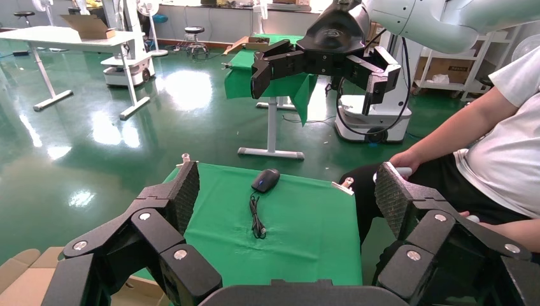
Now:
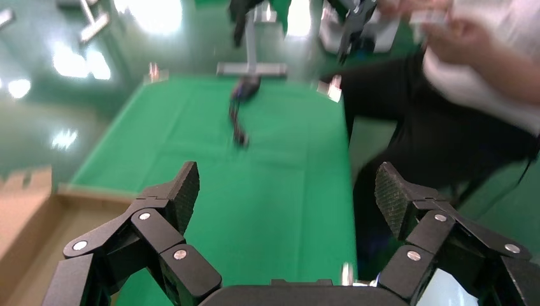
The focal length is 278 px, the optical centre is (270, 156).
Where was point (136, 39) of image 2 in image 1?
[169, 116]
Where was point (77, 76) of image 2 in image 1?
[110, 144]
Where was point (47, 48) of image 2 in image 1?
[91, 118]
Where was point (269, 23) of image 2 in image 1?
[290, 110]
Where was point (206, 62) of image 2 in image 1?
[228, 141]
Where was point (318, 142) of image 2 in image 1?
[332, 238]
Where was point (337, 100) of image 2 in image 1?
[350, 193]
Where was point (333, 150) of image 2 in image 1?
[346, 247]
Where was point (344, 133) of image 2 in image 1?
[356, 228]
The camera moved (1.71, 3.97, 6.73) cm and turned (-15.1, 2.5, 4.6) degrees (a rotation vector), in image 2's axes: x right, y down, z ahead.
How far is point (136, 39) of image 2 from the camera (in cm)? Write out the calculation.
Match in image 1: (169, 116)
Lens distortion: small
Without the rotation = (169, 116) rotated by (15.1, -2.5, -4.6) degrees = (141, 45)
Shift in y = 45 - 39 = 6 px, too small to triangulate
Depth ~ 266.6 cm
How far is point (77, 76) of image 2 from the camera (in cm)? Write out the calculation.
Match in image 1: (110, 144)
Lens distortion: small
Without the rotation = (110, 144) rotated by (15.1, -2.5, -4.6) degrees = (83, 81)
Shift in x = 83 - 77 = 6 px, too small to triangulate
Depth ~ 225.3 cm
